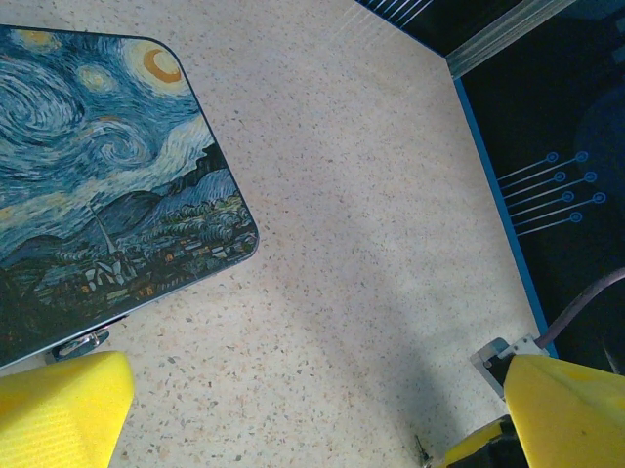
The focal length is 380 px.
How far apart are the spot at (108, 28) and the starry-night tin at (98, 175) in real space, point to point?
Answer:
The actual distance between the spot at (108, 28) and the starry-night tin at (98, 175) is close to 0.176 m.
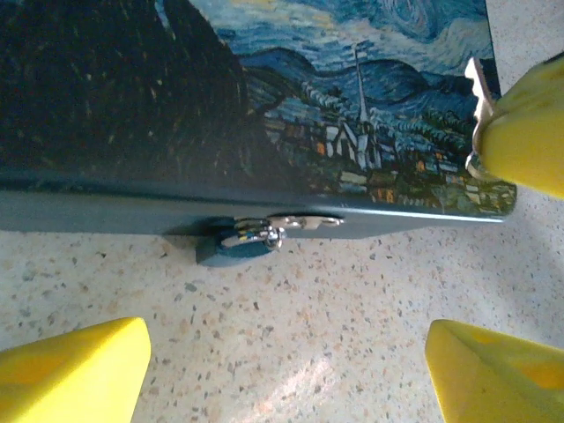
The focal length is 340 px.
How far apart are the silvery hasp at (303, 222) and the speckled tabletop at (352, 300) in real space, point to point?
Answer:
The actual distance between the silvery hasp at (303, 222) and the speckled tabletop at (352, 300) is close to 0.097 m.
